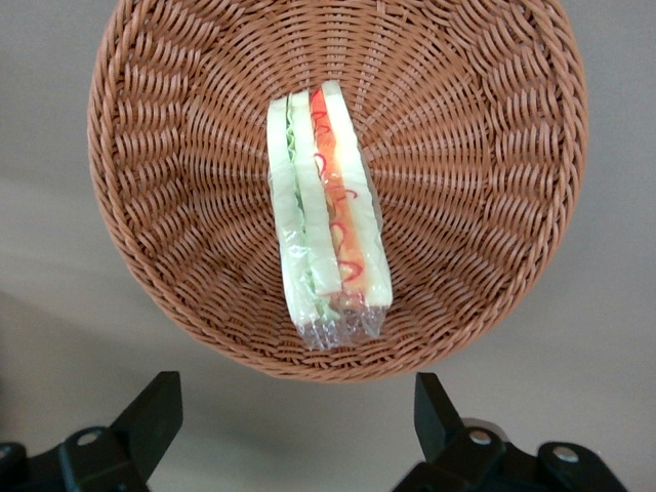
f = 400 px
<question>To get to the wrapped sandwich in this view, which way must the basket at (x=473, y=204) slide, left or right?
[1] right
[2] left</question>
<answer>[2] left</answer>
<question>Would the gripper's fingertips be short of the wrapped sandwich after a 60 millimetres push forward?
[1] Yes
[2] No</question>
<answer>[2] No</answer>
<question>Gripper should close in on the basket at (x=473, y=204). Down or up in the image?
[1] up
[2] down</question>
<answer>[1] up</answer>
